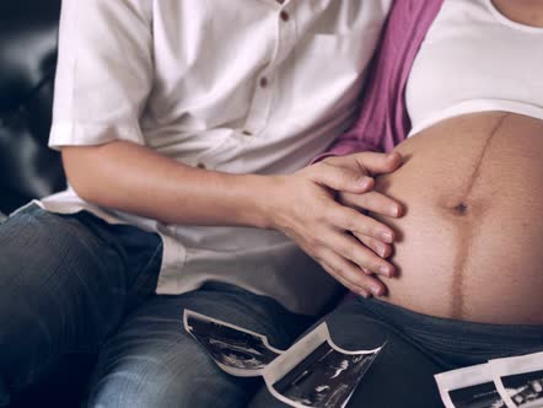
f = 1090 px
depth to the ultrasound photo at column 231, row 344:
105.1 centimeters
